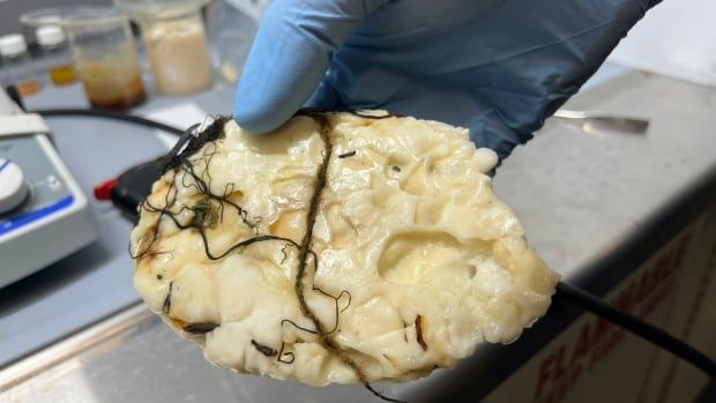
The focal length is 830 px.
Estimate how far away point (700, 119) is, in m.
0.695
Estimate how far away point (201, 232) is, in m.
0.414
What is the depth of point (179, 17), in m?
0.748
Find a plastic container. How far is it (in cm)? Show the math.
Position in the image: (105, 58)
Edge pixels: (86, 8), (125, 107)
Size in the image = √((125 − 86)² + (107 − 8)²) = 106 px
Real size ≈ 9.5 cm
Distance from the camera = focal length × real size / size in the image = 830 × 9.5 / 106 = 74.4 cm
